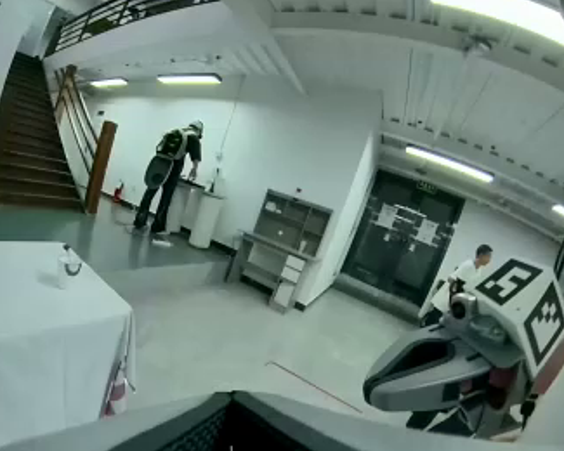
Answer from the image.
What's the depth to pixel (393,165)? 487.4 centimeters
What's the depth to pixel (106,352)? 63.4 centimeters
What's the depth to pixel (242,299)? 292.1 centimeters
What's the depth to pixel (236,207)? 361.4 centimeters
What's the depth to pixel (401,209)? 528.3 centimeters
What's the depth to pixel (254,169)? 360.1 centimeters
